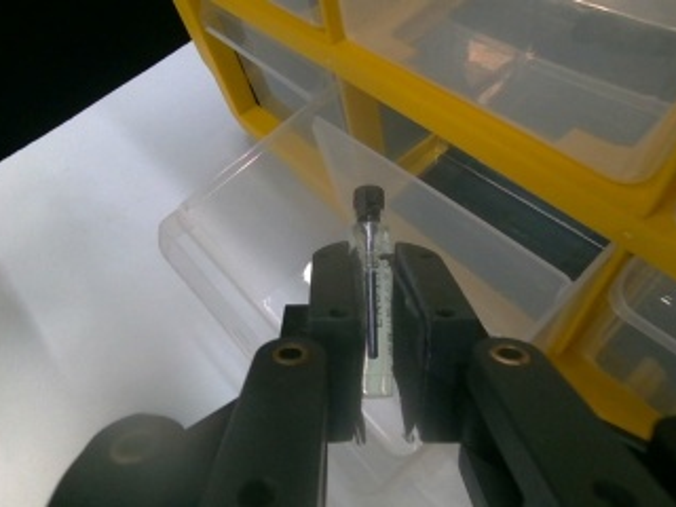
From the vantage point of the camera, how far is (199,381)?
24.2 centimetres

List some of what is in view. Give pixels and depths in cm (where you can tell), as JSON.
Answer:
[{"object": "black cap", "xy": [368, 203], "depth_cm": 9.6}, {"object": "pulled-out clear plastic drawer", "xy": [231, 227]}]

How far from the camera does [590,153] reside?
118 millimetres

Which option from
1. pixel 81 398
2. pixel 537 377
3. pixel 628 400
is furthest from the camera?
pixel 81 398

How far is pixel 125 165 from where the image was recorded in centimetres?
34.7

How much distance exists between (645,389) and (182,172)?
298mm

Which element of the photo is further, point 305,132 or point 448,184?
point 448,184

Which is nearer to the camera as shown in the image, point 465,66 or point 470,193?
point 465,66

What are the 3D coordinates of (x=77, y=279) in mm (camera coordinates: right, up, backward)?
(-170, -17, -296)

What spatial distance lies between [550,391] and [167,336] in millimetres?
237

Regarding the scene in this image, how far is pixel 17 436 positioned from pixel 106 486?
259 millimetres

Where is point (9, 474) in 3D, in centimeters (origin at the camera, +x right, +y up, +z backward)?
(-17.1, -11.5, -23.5)

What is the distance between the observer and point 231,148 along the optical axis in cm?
33.3

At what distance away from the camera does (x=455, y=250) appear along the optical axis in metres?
0.171

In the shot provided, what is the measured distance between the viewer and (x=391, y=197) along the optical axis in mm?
183

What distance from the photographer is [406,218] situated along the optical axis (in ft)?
0.611

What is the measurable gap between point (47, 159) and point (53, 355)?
18.5 centimetres

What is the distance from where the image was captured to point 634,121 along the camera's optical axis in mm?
107
